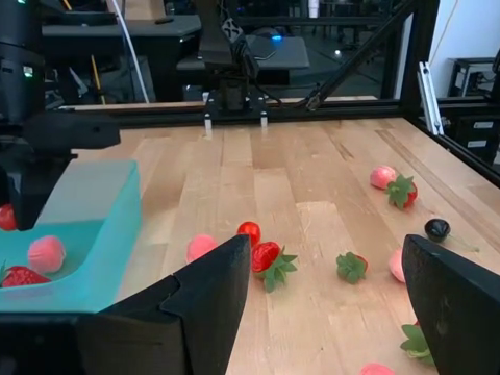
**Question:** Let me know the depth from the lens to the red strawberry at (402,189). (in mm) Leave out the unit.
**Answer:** 397

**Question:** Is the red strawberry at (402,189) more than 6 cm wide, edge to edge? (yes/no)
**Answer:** No.

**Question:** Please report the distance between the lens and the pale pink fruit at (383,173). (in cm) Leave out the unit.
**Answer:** 44.1

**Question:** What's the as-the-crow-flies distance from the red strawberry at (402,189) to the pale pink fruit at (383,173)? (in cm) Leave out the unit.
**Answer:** 5.0

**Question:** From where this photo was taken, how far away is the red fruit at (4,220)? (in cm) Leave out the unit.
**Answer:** 28.5

